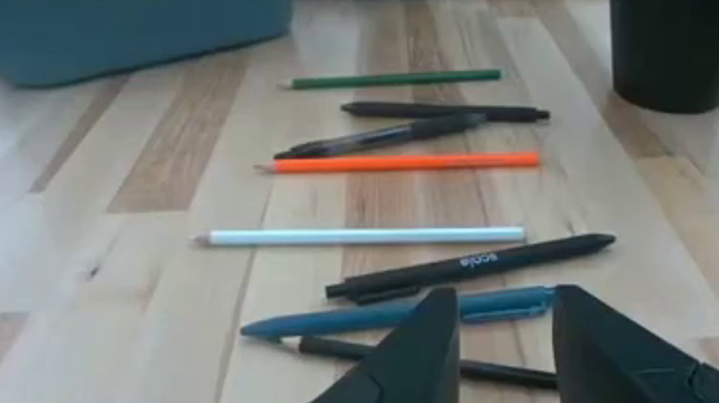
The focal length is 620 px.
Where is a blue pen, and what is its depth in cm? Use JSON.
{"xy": [514, 304], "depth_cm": 28.1}
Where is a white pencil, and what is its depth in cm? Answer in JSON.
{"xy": [476, 235], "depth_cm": 32.3}
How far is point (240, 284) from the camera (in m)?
0.298
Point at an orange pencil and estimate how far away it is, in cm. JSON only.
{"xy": [388, 162], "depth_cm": 38.0}
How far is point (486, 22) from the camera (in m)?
0.598
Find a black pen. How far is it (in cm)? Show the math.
Pixel: (395, 283)
Opposite edges: (326, 296), (613, 242)
Size in pixels = sqrt((613 - 326)^2 + (296 - 242)^2) = 292 px
Actual size ≈ 14.5 cm
Depth = focal length * actual size / size in pixels = 620 * 14.5 / 292 = 30.8 cm
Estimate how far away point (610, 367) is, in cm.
7.7
